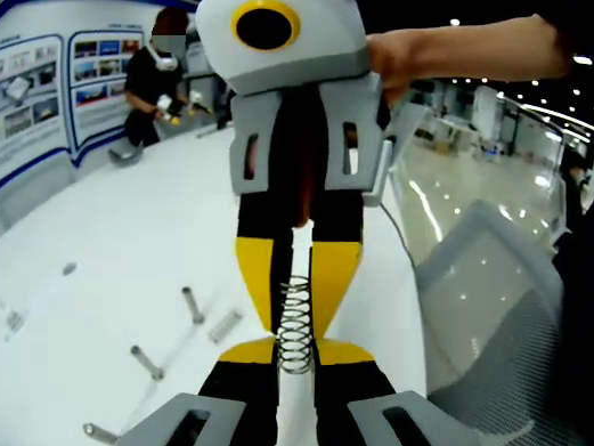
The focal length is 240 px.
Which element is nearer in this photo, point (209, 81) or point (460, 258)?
point (460, 258)

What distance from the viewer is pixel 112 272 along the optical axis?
0.317 meters

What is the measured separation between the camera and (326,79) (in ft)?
0.343

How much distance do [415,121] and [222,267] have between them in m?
1.085

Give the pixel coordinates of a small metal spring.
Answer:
(294, 329)

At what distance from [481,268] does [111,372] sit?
19.23 inches

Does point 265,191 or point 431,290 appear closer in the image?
point 265,191

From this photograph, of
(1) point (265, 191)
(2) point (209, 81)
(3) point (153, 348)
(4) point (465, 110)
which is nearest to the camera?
(1) point (265, 191)

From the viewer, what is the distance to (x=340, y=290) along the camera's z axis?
0.097 m

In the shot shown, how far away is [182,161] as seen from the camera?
0.821 meters

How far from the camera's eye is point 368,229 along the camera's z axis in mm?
459

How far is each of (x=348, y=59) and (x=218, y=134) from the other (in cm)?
133.9

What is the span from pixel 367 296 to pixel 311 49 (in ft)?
1.003

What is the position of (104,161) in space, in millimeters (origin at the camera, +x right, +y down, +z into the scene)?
(-1834, -597, 1719)

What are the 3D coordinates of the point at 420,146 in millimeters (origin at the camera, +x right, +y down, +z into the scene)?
(2789, -1722, 4776)

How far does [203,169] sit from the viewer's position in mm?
739

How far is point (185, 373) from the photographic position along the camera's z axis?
203 millimetres

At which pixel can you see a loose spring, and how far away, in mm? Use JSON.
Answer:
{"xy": [222, 326], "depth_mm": 257}

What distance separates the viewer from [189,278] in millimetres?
328
